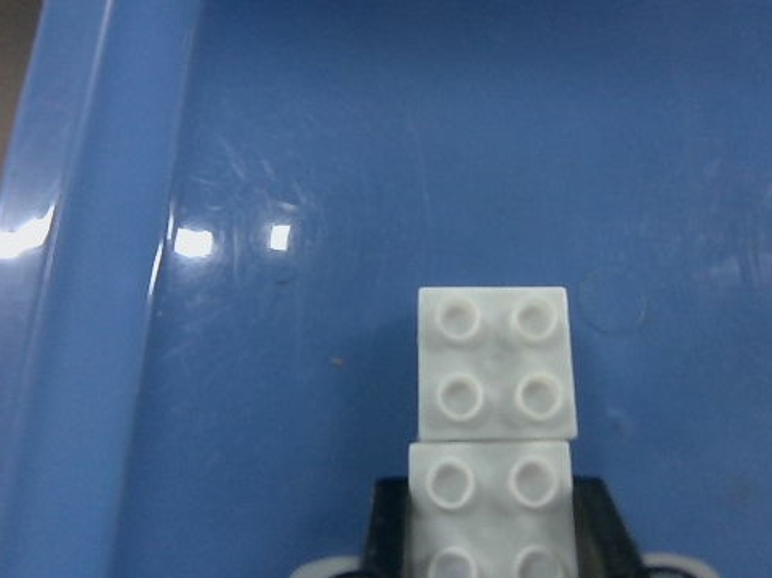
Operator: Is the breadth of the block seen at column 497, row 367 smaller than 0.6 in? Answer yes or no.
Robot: No.
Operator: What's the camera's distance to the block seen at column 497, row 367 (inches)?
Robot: 5.8 in.
